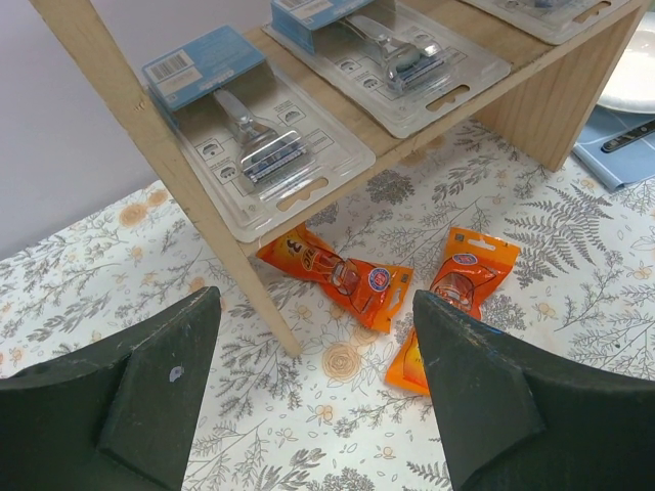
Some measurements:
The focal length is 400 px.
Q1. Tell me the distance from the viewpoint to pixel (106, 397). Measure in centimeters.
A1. 7.2 cm

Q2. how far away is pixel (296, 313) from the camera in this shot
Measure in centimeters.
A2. 44.3 cm

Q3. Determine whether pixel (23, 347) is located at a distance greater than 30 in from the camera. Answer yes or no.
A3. no

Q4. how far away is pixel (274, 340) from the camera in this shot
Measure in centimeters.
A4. 43.1 cm

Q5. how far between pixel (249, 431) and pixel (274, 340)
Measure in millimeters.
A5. 92 mm

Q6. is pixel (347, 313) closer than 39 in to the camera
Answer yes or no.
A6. yes

